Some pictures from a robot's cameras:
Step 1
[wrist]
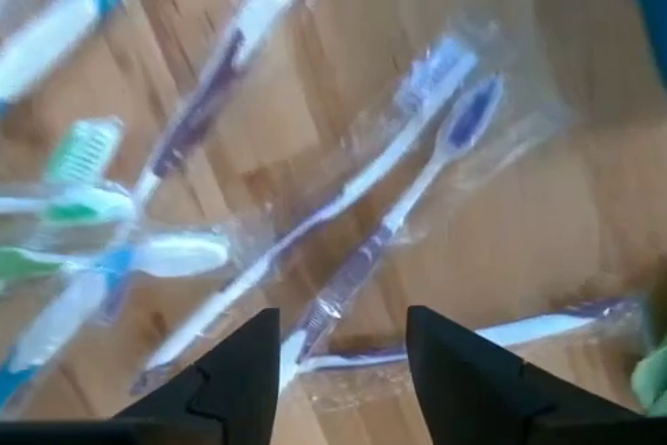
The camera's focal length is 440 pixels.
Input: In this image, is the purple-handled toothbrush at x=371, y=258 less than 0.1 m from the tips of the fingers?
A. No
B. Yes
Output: B
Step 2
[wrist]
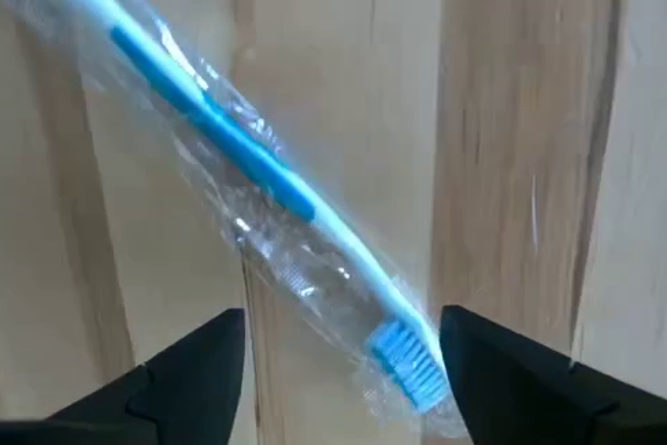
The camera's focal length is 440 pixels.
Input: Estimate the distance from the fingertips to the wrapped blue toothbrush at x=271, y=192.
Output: 0.04 m
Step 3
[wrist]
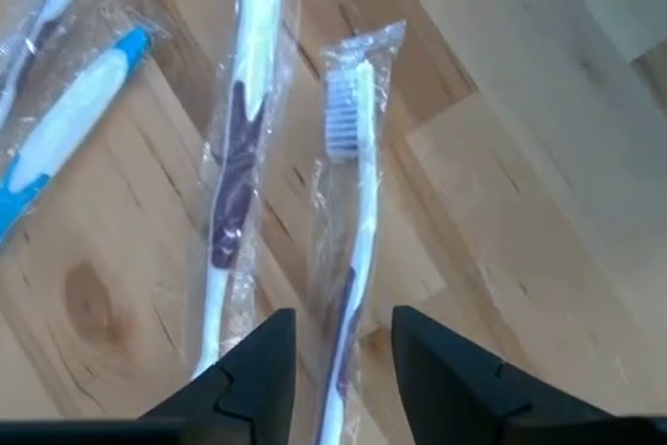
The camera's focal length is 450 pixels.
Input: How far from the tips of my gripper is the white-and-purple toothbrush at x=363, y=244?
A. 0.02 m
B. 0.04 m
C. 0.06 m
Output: B
